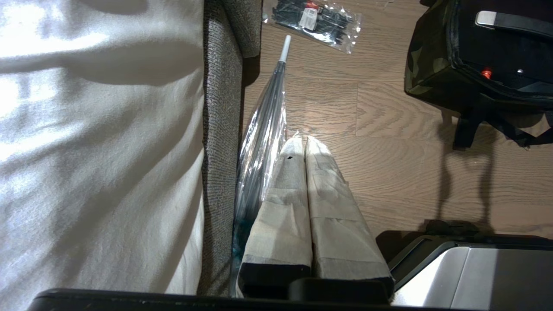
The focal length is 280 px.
For this image, determine the depth of the bag at pixel (426, 69). [centimeters]
The depth of the bag at pixel (426, 69) is 56.2 cm.

Estimate depth: pixel (536, 97). [centimeters]
The distance from the camera to pixel (536, 97) is 49.0 cm.

Distance, pixel (334, 142) to the bag at pixel (426, 69), in centimeters?
distance from pixel (334, 142) to the bag at pixel (426, 69) is roughly 23.8 cm

Can you tell how far pixel (227, 69) is from the camera, in centimeters?
Along the camera's viewing axis, pixel (227, 69) is 40.0 cm out.

